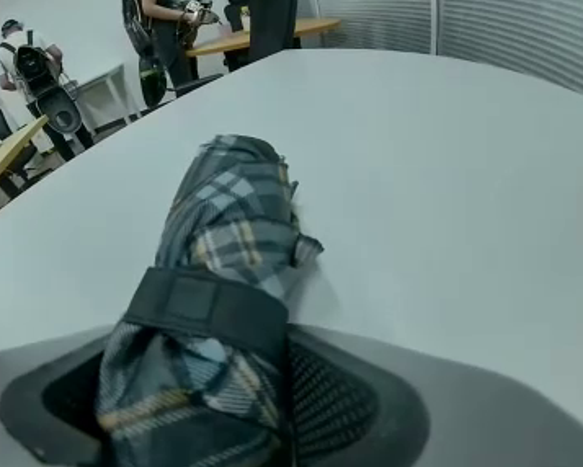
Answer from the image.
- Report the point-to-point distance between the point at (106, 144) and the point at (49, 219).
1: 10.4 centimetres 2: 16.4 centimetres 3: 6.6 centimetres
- 2
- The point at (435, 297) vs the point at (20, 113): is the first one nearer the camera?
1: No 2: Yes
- 2
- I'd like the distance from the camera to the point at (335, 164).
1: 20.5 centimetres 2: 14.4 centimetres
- 1
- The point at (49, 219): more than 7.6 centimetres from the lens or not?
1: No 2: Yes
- 2
